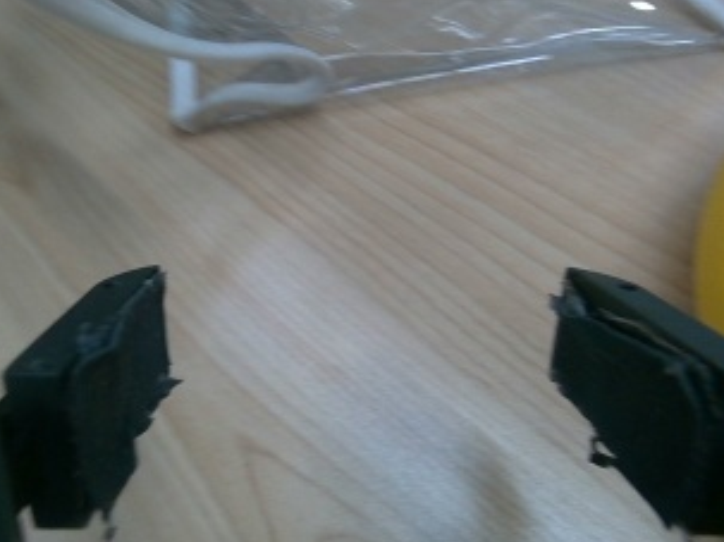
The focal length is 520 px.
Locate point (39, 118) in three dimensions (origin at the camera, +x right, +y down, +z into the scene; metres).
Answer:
(-0.142, -0.067, 0.215)

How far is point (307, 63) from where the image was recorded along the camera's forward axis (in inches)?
7.49

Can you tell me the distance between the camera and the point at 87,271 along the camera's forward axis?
0.165 metres

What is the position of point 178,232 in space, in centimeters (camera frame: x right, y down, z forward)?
(-6.4, -1.3, 17.5)

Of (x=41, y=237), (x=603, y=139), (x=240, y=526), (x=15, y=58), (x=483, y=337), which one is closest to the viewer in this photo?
(x=240, y=526)

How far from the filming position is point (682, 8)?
0.806ft

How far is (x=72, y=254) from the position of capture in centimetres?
16.9

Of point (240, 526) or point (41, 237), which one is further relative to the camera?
point (41, 237)

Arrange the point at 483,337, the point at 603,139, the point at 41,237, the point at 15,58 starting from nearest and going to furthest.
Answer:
the point at 483,337 → the point at 41,237 → the point at 603,139 → the point at 15,58

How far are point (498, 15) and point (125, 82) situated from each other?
7.01 inches

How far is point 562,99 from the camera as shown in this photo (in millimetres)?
214

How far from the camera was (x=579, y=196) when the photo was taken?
182 millimetres

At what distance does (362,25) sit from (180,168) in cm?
11.9

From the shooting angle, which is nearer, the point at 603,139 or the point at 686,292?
the point at 686,292

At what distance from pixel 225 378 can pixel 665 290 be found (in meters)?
0.130

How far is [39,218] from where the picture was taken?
0.179 m

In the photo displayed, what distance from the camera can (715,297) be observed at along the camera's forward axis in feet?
0.438

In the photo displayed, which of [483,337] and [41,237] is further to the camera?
[41,237]

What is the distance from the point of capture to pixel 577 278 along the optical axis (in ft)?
0.307

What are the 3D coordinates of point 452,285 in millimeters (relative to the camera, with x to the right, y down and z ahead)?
(27, 4, 161)

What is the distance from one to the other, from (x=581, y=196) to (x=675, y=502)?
128 mm

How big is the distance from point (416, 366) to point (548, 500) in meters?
0.044

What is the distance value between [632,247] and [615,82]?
88mm
